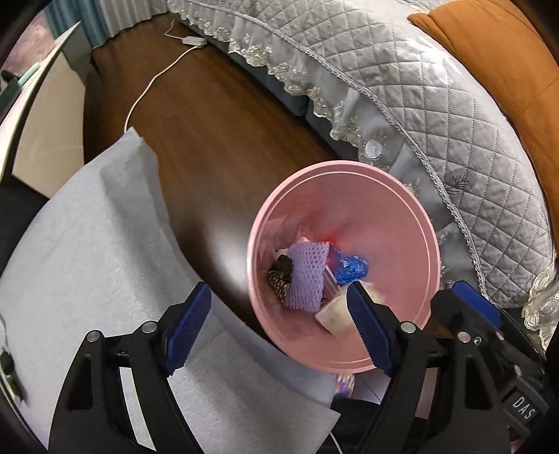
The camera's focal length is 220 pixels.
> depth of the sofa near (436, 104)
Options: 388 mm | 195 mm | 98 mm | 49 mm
195 mm
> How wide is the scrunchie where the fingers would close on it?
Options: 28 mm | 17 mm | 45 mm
45 mm
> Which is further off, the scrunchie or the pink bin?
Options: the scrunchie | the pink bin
the scrunchie
